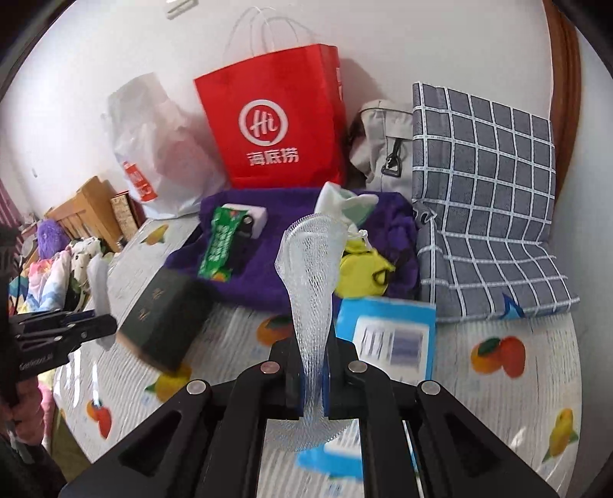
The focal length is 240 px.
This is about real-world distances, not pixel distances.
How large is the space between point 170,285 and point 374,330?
9.36 inches

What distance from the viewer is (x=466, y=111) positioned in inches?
8.72

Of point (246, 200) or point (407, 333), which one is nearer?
point (407, 333)

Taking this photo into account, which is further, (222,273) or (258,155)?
(258,155)

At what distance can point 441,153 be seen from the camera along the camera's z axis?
0.247 m

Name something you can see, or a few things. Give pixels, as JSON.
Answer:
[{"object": "clear mesh", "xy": [312, 268]}]

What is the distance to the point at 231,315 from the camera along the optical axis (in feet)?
0.940

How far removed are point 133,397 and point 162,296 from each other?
15.9 centimetres

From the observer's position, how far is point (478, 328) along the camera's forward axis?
0.711ft

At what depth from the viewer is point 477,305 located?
0.212 meters

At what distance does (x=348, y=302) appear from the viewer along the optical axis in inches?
8.21

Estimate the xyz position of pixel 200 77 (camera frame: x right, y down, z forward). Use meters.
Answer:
(-0.190, -0.314, 0.278)

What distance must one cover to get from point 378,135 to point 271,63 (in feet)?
0.667

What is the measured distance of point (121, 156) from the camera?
322 mm

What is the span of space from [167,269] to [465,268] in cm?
38.5

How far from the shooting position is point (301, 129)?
33.1 cm

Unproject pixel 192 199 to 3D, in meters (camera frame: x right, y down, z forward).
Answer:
(-0.244, -0.126, 0.430)

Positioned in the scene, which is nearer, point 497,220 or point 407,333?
point 407,333
